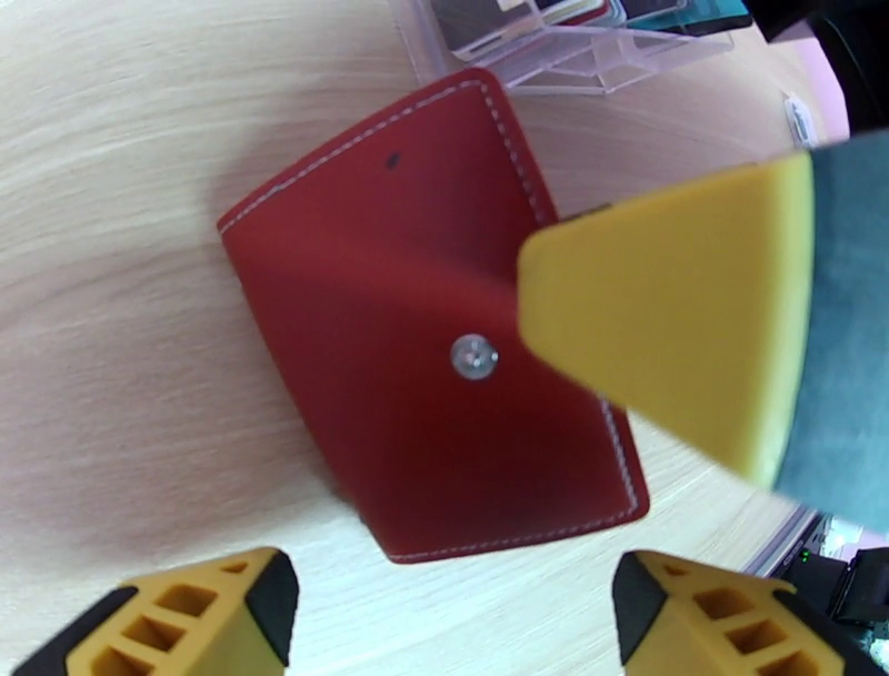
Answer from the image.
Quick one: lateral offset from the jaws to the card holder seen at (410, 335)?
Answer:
left: 0.4 inches
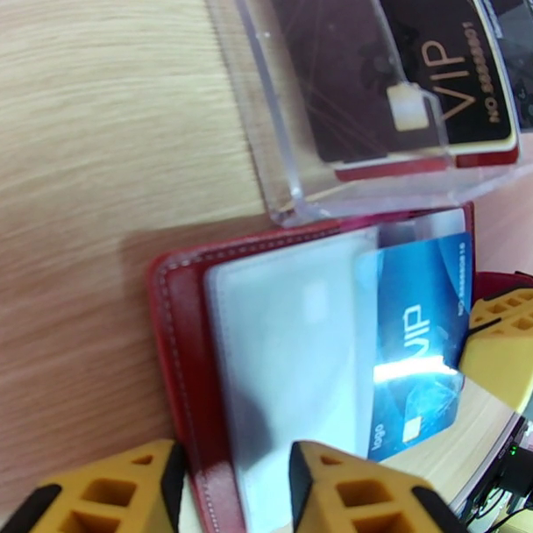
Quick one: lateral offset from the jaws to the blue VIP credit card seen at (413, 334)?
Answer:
right: 2.3 inches
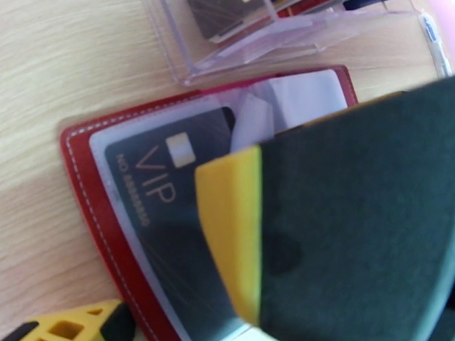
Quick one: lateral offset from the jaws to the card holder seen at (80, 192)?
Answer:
left: 2.1 inches
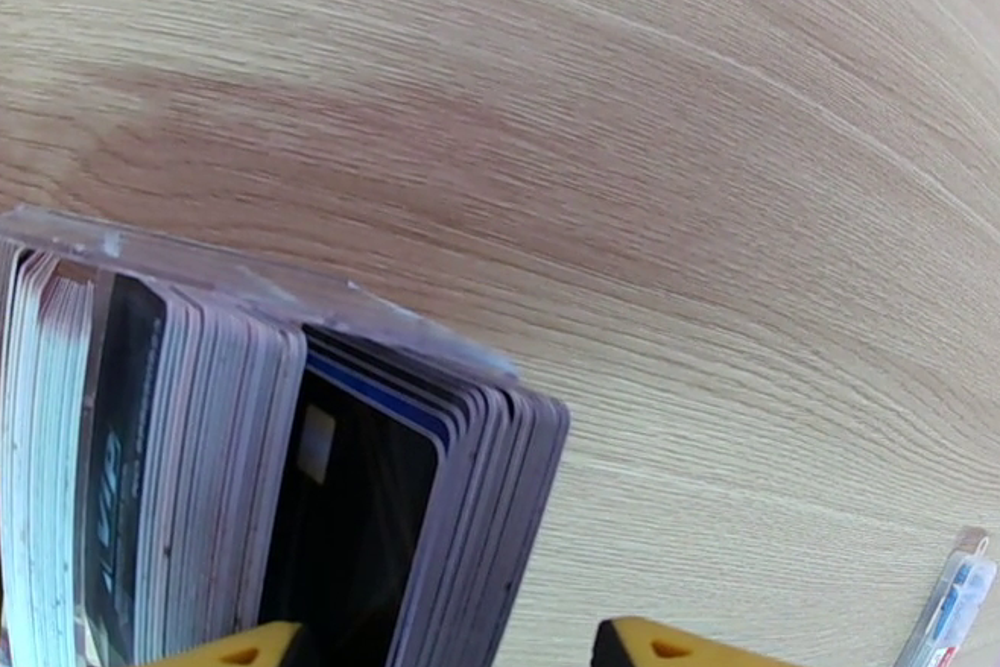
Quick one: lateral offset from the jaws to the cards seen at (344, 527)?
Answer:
left: 0.6 inches
